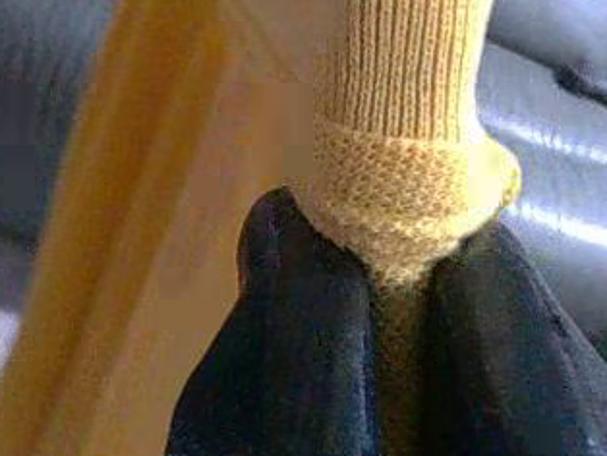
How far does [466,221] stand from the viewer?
70 mm

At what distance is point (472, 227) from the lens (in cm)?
7.0

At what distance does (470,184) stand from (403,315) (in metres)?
0.013

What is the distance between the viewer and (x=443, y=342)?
0.220 feet

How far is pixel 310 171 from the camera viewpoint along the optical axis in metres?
0.071

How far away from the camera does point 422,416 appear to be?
71 millimetres

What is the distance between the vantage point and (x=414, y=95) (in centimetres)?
6.8

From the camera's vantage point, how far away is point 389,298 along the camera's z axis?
71mm

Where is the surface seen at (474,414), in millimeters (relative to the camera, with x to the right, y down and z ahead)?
(13, 15, 62)

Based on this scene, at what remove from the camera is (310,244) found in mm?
70

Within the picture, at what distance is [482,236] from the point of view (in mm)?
71

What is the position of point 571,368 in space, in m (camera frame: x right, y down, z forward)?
(0.021, 0.011, 0.063)

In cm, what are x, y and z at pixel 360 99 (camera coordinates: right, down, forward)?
(0.5, -1.1, 6.9)
